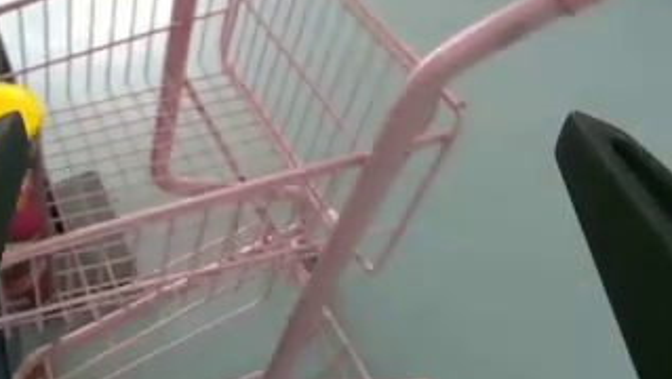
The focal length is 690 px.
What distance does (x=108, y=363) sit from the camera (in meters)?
1.178

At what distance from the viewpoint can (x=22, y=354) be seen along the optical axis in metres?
1.133

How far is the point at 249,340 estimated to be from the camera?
124.5cm

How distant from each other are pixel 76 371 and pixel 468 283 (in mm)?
769

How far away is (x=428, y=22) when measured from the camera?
213.4cm

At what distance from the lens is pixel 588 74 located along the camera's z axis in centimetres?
193.6

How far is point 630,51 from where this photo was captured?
2.026 meters

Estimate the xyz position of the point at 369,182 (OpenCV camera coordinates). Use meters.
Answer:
(0.023, -0.005, 0.547)

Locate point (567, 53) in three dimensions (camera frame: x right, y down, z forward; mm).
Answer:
(611, -366, 1965)

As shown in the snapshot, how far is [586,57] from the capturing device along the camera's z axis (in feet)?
6.477

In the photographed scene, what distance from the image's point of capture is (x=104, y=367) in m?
1.173

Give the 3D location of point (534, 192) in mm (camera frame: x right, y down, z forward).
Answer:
(422, 7, 1598)

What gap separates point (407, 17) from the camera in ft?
6.966
